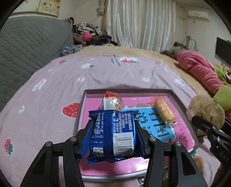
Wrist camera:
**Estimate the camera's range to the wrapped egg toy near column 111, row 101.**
about 194 mm

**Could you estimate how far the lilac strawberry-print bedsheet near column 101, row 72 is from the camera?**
about 392 mm

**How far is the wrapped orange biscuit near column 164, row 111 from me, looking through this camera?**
about 208 mm

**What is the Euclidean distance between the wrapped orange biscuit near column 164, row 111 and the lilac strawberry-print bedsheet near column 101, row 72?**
about 309 mm

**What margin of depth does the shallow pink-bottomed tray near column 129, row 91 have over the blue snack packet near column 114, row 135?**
about 182 mm

